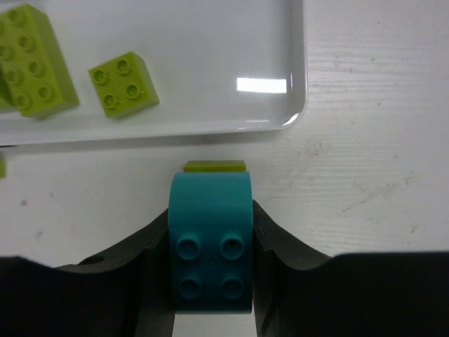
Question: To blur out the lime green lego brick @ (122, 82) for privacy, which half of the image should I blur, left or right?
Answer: left

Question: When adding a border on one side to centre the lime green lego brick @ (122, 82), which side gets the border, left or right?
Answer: left

